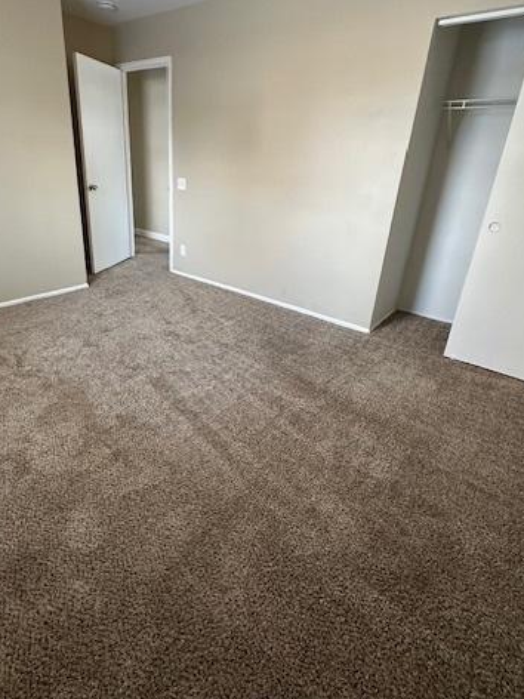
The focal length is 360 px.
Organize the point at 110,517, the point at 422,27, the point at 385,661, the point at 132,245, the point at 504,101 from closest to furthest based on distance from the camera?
the point at 385,661 → the point at 110,517 → the point at 422,27 → the point at 504,101 → the point at 132,245

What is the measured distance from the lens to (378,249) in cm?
286

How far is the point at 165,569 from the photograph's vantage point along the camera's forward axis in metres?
1.35

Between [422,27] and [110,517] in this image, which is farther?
[422,27]

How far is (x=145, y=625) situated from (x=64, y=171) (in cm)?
337

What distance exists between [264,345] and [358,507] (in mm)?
1390

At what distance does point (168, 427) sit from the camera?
1.95 metres

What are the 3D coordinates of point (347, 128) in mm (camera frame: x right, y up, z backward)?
(638, 1703, -2623)

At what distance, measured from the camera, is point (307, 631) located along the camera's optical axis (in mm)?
1263

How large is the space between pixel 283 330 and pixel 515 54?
8.66 ft

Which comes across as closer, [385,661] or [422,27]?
[385,661]

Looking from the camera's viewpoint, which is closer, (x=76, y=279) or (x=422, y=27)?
(x=422, y=27)

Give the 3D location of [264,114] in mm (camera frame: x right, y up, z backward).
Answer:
(14, 2050, -2899)

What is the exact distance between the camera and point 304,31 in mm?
2508

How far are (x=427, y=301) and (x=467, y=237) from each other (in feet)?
2.13

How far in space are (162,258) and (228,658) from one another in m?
4.10

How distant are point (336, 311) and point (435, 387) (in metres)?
1.04

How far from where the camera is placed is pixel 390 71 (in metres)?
2.36

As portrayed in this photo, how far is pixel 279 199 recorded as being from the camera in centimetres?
313

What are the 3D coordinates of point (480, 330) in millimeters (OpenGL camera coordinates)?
(1512, 168, -2705)

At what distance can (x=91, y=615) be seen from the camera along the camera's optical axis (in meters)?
1.20

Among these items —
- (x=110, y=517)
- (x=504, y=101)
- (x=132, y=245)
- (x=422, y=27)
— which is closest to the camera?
(x=110, y=517)

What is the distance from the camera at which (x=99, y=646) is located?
3.74 ft
